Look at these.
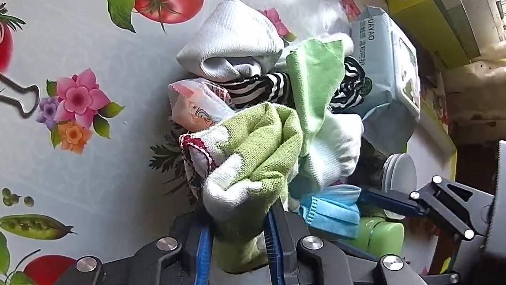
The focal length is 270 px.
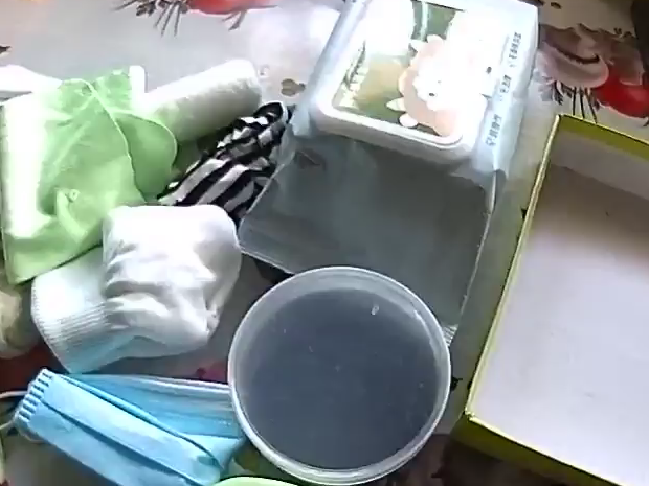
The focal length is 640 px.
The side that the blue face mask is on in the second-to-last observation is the right.
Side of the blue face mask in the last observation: left.
